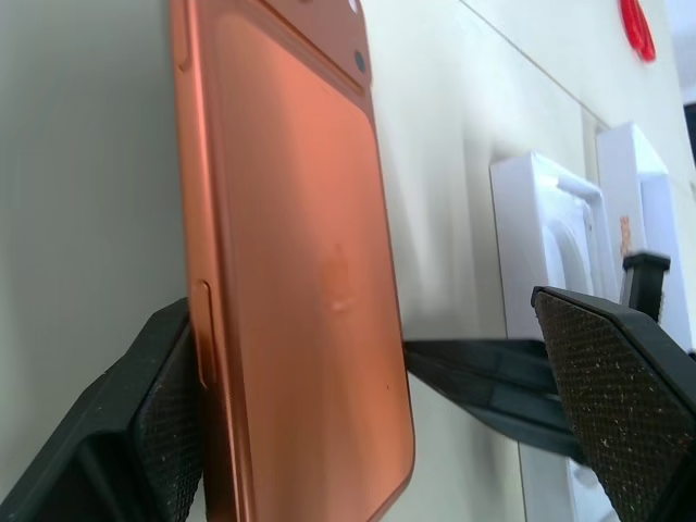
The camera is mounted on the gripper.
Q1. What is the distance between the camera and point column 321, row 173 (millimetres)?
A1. 108 millimetres

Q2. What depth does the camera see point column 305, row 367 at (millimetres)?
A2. 89 millimetres

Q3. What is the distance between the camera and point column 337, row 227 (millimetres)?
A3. 112 millimetres

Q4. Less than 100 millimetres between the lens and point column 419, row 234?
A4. no

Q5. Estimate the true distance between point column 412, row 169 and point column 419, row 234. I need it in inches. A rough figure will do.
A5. 1 inch

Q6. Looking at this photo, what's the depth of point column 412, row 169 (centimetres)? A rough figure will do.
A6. 18 centimetres

